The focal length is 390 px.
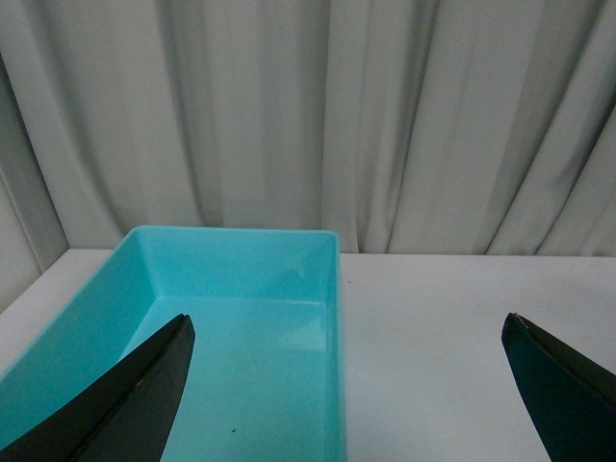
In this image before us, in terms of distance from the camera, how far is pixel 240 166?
500mm

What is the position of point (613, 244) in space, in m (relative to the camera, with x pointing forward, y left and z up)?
(0.585, -0.470, -0.013)

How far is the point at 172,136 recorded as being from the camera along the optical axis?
47.6 centimetres

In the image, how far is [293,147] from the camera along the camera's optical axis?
0.49 metres

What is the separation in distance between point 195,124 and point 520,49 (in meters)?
0.39

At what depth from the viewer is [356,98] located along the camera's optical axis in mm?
443

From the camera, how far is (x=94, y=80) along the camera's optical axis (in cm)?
45.9

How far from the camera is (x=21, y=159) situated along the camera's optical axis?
0.49 m

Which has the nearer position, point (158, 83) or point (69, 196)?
point (158, 83)

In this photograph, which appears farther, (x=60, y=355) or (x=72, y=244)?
(x=72, y=244)

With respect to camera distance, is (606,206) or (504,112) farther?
(606,206)

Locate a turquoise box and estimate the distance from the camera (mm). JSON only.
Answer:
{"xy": [143, 318], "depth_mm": 467}

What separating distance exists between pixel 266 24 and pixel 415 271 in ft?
1.23

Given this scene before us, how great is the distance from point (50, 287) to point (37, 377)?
0.27 meters

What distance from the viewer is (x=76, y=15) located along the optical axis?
42.2 centimetres

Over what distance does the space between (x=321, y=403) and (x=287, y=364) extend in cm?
5.9

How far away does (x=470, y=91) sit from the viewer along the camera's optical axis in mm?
440

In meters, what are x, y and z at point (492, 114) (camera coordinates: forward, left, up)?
(0.456, -0.221, 0.146)
